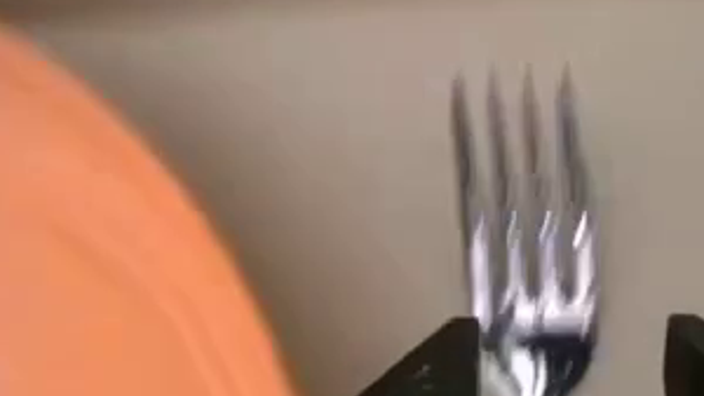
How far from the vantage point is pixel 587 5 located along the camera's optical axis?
14.9 centimetres

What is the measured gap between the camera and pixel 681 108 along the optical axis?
0.140 m

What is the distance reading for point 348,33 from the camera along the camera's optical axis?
169 mm

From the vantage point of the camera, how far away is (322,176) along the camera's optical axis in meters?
0.169

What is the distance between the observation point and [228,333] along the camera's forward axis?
0.494 ft

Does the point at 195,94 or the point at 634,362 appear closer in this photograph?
the point at 634,362

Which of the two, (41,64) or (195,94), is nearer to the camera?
(41,64)

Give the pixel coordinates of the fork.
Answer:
(526, 233)

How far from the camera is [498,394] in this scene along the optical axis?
0.150 m

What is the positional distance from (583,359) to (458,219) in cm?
3.8

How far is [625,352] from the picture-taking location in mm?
141

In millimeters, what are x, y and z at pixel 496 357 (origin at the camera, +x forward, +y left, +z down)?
(151, -29, 32)

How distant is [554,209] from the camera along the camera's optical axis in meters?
0.149

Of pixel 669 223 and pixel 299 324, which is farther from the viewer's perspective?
pixel 299 324

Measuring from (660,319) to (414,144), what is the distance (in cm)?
6.2

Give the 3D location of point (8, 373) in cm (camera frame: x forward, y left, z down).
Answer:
(19.3, 7.8, 4.1)

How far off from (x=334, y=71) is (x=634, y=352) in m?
0.087

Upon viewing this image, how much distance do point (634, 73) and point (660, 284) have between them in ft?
0.139
